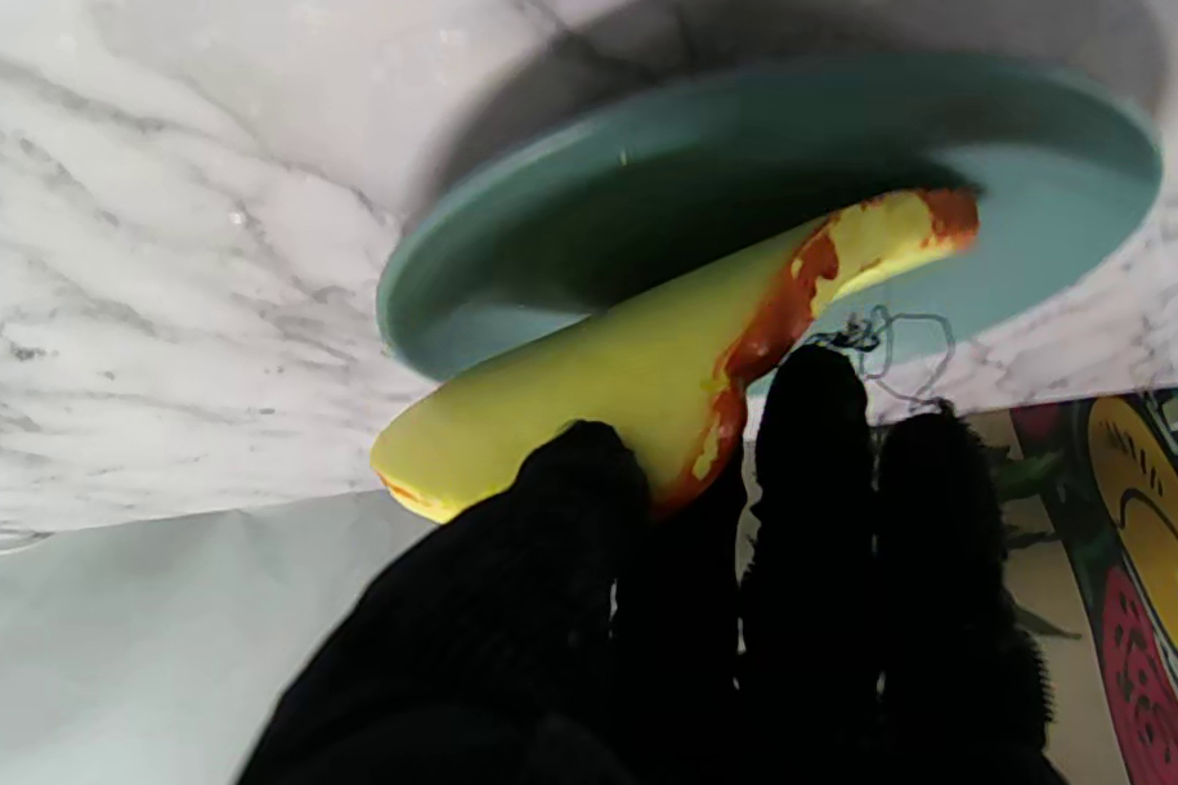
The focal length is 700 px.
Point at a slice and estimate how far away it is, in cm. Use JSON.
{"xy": [649, 369], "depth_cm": 11.5}
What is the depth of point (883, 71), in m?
0.10
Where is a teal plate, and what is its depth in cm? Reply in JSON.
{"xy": [735, 153], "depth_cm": 12.6}
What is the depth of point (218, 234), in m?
0.15
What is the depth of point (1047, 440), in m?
0.75
